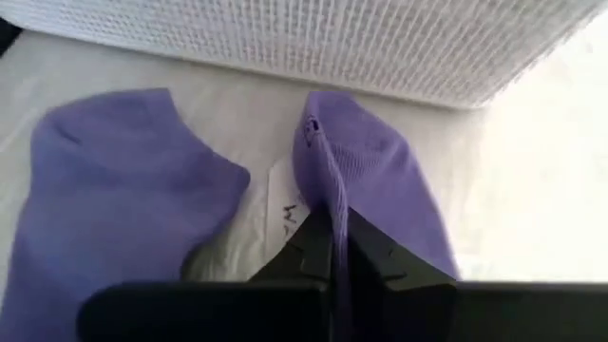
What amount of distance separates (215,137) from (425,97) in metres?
0.101

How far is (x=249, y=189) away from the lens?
0.131 m

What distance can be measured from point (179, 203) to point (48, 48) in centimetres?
12.1

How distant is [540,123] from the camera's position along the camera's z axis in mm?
155

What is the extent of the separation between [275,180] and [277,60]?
57 millimetres

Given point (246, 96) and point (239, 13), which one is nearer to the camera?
point (239, 13)

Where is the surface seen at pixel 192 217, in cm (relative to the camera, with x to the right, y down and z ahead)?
(-4.4, 1.9, 12.1)

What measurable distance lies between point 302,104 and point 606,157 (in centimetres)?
14.9

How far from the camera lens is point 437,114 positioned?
0.154m

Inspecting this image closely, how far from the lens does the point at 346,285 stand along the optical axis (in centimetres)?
8.2

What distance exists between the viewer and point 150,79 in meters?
0.156

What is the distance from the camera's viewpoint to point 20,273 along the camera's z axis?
10.8 centimetres

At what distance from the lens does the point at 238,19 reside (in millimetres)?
126

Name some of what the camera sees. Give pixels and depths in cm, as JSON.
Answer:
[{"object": "bin wall", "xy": [313, 39], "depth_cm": 12.7}]

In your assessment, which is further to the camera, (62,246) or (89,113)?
(89,113)

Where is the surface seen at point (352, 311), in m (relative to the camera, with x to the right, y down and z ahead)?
(0.013, 0.038, 0.083)

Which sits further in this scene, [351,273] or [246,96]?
[246,96]

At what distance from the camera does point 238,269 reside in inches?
4.55
